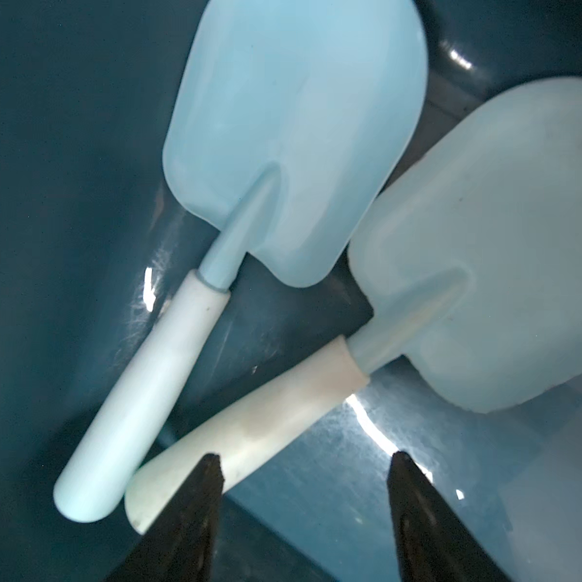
Query: What is the two-direction offset between the gripper axis and the shovel at (525,253) in cm? A rough figure will do. Count right and down as positive.
Result: (6, -5)
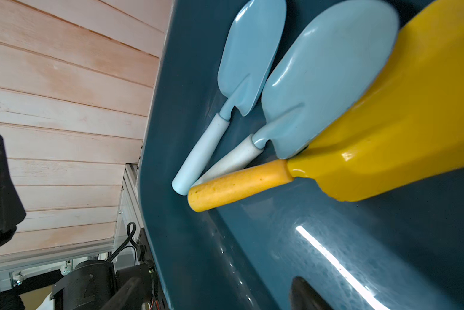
Query: What is the two-direction offset between the gripper axis and the yellow shovel in cm? A rough figure will do. Use signs: + is right and down.
Result: (9, -7)
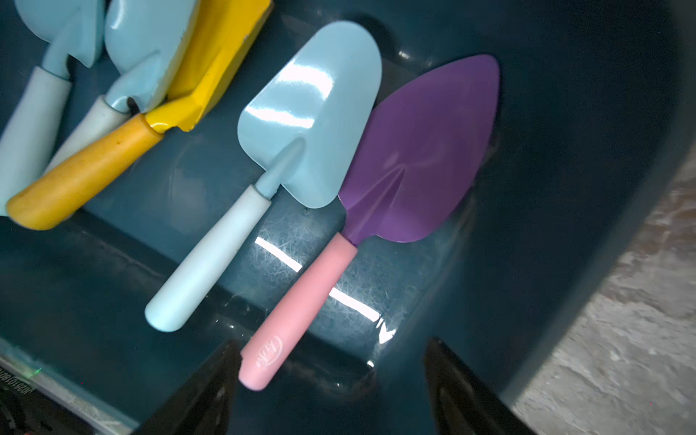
Query: What is the two-direction offset between the gripper axis and the yellow shovel in cm? A rough figure will do. Use signs: + is right and down.
Result: (-6, -12)
